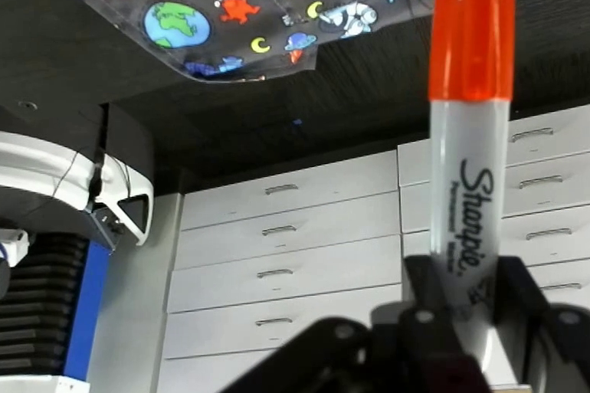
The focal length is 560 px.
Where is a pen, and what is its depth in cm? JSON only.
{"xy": [470, 64], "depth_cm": 14.6}
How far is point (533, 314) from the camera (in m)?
0.14
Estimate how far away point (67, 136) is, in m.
1.64
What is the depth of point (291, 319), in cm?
184.2
